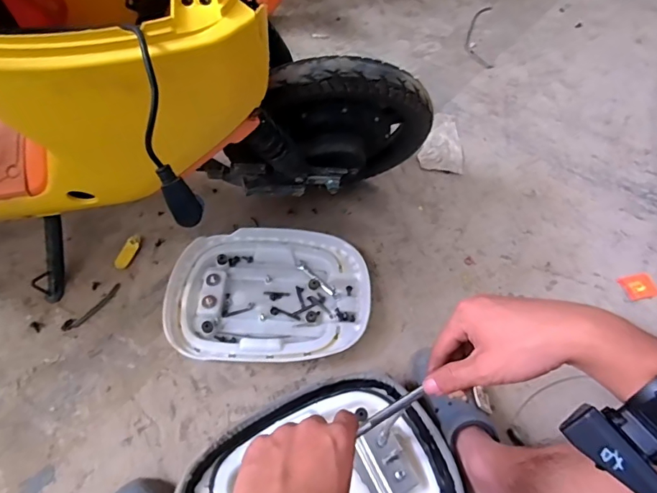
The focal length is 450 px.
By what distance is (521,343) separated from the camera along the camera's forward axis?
0.323 m

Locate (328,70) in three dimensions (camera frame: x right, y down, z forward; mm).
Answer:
(1, -252, 651)

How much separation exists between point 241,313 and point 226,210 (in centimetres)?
25.4

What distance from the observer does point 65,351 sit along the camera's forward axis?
0.782 m

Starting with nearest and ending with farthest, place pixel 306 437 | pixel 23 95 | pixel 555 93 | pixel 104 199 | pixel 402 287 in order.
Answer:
pixel 306 437
pixel 23 95
pixel 104 199
pixel 402 287
pixel 555 93

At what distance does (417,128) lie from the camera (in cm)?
79.4

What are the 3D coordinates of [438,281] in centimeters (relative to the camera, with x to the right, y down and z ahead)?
(21.2, 6.7, 87.9)

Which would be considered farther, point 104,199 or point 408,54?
point 408,54

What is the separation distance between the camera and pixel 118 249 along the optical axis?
899mm

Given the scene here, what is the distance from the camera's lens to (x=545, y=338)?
0.316 metres

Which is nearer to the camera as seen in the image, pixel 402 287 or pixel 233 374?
pixel 233 374

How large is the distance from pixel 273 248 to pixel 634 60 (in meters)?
1.198

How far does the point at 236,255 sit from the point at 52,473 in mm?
446

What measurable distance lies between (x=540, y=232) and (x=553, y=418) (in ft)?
1.257

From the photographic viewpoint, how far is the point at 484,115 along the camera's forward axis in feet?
3.762

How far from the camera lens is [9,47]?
388mm

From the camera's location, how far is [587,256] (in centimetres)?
91.3

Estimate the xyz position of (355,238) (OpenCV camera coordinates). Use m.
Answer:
(0.055, -0.015, 0.925)

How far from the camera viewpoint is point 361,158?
813 millimetres

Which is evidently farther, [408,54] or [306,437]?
[408,54]

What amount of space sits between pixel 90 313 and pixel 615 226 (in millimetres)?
1058

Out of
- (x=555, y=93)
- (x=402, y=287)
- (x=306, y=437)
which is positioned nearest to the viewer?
(x=306, y=437)

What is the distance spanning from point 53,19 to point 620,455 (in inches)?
31.41
